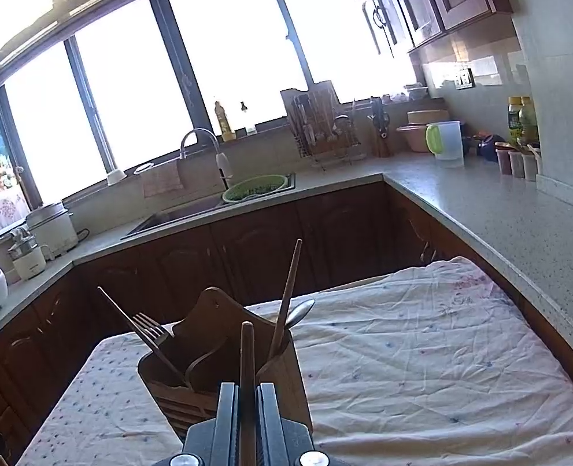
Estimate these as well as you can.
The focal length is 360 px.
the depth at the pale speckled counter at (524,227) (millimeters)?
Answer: ~570 mm.
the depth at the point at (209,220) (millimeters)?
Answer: ~1380 mm.
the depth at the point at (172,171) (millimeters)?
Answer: ~1851 mm.
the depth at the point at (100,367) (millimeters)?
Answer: ~569 mm.
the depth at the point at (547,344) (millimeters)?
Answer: ~371 mm.
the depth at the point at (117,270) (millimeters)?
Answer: ~1449 mm.
